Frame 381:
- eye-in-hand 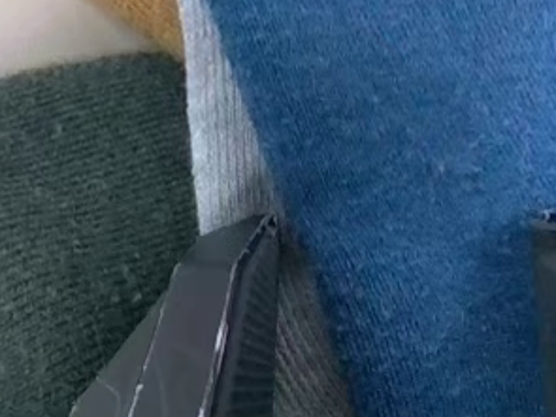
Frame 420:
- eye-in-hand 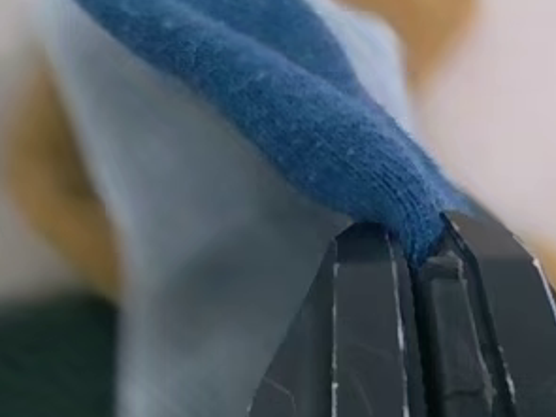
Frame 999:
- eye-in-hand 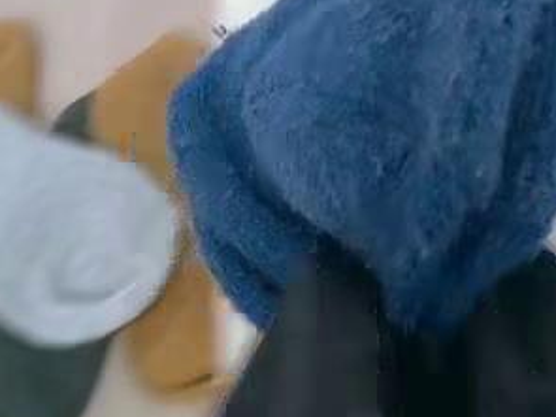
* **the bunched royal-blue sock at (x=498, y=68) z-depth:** 6.3 centimetres
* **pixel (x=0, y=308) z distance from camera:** 30.7 centimetres
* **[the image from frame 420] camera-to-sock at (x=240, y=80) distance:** 9.7 centimetres
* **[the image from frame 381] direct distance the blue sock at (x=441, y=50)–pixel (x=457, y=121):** 1.0 centimetres
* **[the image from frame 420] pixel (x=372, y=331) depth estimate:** 6.7 centimetres
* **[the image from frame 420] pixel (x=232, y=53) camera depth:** 9.9 centimetres
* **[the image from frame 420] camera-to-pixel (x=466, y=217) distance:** 8.6 centimetres
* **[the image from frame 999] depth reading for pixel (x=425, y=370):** 7.1 centimetres
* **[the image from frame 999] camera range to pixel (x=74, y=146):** 32.6 centimetres
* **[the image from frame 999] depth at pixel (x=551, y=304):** 6.5 centimetres
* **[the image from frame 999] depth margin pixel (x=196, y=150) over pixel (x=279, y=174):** 2.4 centimetres
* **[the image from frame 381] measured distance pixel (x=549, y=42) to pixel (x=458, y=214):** 3.3 centimetres
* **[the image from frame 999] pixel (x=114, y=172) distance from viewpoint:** 30.9 centimetres
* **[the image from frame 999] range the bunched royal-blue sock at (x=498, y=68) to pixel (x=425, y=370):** 2.9 centimetres
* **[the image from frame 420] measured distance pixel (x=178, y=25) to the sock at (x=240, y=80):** 1.5 centimetres
